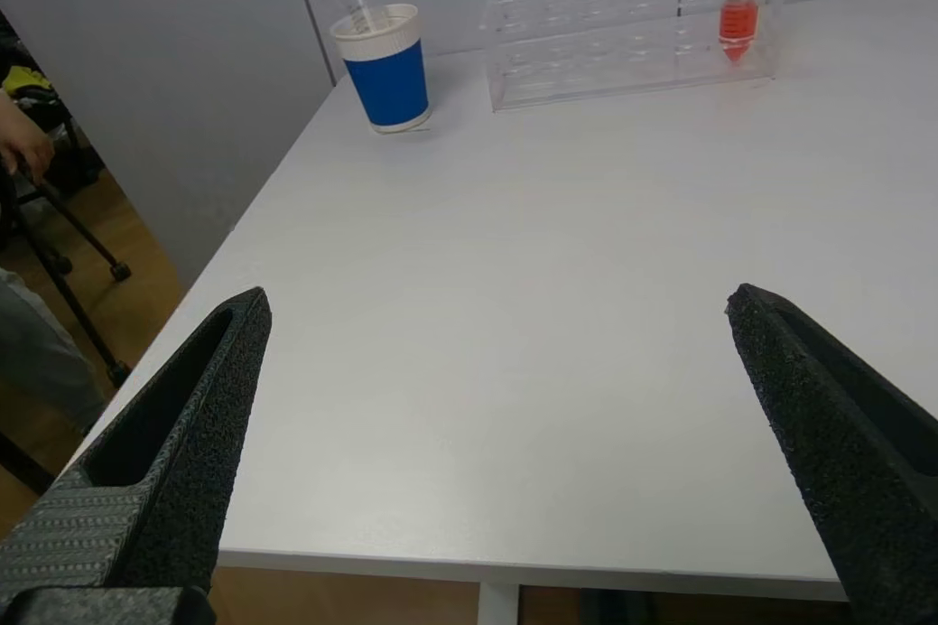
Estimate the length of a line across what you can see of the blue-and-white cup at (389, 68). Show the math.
True size ≈ 6.4 cm
Edges: (351, 77), (421, 61)
Apparent size = sqrt((421 - 351)^2 + (77 - 61)^2) = 72 px
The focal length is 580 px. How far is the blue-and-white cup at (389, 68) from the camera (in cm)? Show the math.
Depth = focal length * true size / apparent size = 580 * 6.4 / 72 = 51.6 cm
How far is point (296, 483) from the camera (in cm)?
27.7
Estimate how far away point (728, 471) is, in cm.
23.8
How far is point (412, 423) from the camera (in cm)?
28.9
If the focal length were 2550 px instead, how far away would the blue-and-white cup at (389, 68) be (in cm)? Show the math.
Depth = focal length * true size / apparent size = 2550 * 6.4 / 72 = 226.7 cm
